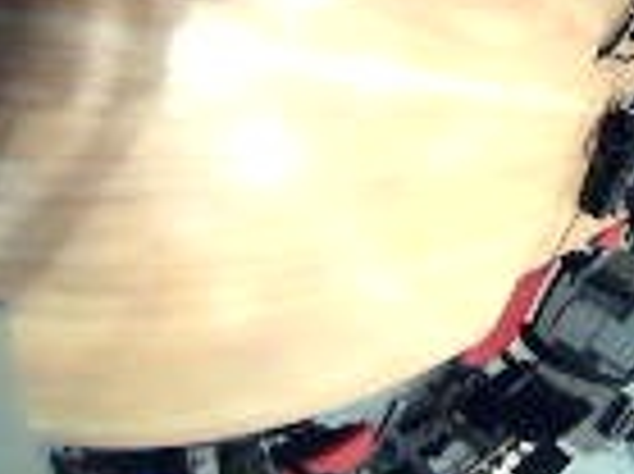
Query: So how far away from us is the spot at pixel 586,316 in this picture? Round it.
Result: That's 149 in.
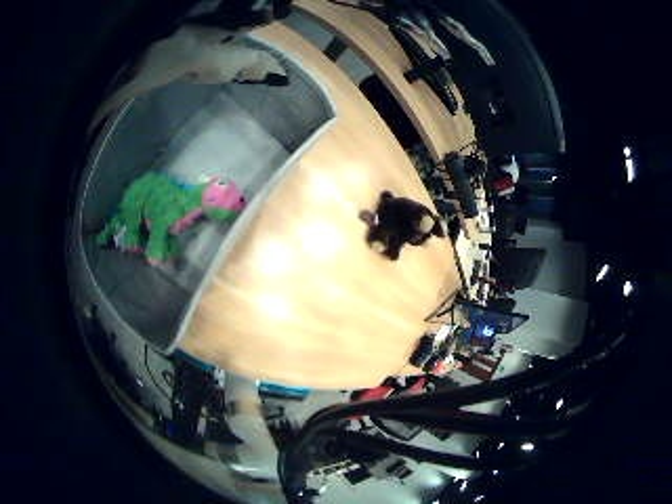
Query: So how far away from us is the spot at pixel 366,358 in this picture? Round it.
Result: That's 18 in.
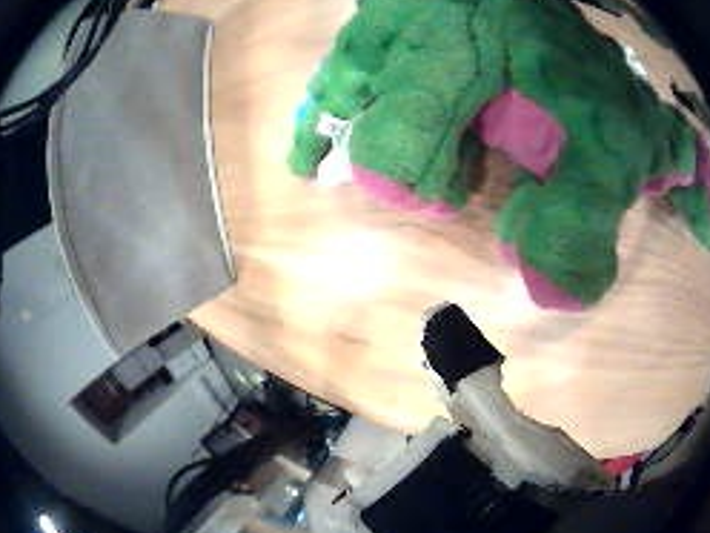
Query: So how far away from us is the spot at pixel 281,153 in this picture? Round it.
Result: That's 6 in.
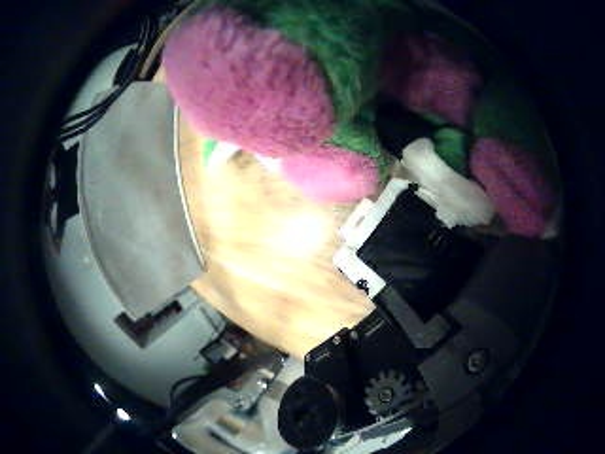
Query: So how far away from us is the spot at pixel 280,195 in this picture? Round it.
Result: That's 4 in.
